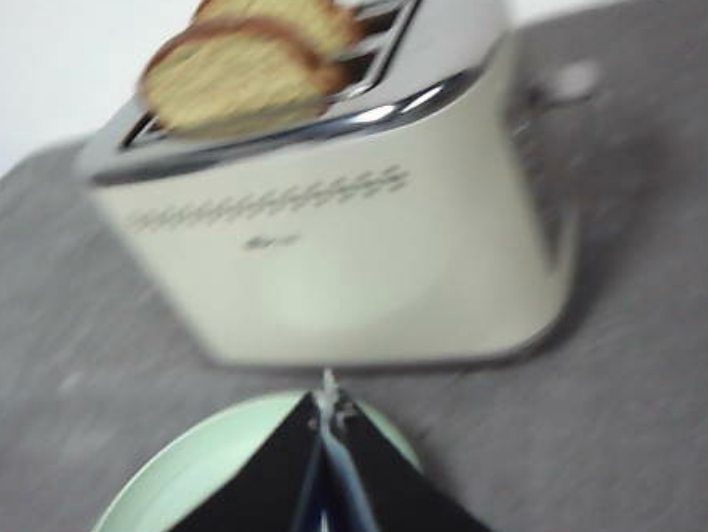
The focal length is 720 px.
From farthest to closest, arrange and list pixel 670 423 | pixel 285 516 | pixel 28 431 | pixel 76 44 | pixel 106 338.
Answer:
1. pixel 76 44
2. pixel 106 338
3. pixel 28 431
4. pixel 670 423
5. pixel 285 516

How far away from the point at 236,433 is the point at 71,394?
0.194m

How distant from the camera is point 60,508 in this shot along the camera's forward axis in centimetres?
46.0

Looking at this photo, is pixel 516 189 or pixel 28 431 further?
pixel 28 431

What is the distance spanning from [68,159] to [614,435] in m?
0.850

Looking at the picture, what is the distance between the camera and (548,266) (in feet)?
1.265

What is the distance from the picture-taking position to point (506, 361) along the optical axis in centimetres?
41.5

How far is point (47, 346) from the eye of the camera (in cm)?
62.0

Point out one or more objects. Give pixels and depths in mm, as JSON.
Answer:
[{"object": "plate", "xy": [162, 483], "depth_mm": 416}]

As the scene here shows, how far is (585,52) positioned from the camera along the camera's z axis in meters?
0.656

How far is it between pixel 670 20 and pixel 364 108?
448mm

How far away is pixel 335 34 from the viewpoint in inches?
15.17

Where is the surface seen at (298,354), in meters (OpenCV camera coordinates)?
(-0.034, 0.055, 0.442)

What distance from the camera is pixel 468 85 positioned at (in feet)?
1.027

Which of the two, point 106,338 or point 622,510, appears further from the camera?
point 106,338

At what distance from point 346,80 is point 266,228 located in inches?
3.29

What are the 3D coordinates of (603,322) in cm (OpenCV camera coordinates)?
(13.9, 3.2, 41.1)

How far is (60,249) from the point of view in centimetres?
76.9
